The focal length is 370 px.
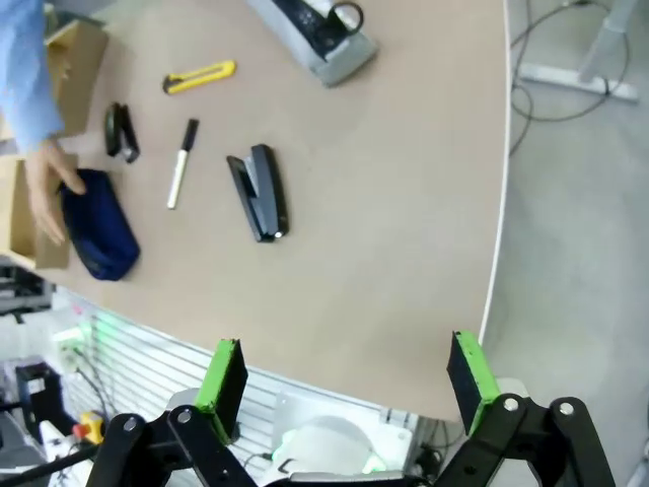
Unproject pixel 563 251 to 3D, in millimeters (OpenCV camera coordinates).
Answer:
(780, -2, 1040)

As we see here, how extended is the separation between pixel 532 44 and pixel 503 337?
3.518 ft

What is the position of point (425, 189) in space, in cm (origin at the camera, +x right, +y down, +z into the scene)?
(10.8, -6.7, 38.5)

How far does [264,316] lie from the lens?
1.522 ft

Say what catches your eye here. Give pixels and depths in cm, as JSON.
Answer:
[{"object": "stapler", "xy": [259, 191], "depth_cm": 43.3}]

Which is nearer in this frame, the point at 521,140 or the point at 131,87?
the point at 131,87

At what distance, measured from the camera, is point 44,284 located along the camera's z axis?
201.3 centimetres

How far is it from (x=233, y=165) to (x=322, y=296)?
0.639 feet

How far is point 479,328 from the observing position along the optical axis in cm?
36.5

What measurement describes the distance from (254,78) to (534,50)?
1174 millimetres

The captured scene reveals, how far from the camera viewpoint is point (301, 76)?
439 mm

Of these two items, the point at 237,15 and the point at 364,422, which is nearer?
the point at 237,15

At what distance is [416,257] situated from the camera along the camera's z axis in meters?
0.389

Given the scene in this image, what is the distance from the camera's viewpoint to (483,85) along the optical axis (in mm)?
355

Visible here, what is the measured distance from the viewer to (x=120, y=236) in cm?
54.0

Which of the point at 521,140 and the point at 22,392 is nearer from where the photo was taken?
the point at 521,140

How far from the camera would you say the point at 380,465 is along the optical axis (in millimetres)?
522

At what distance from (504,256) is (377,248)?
0.889m
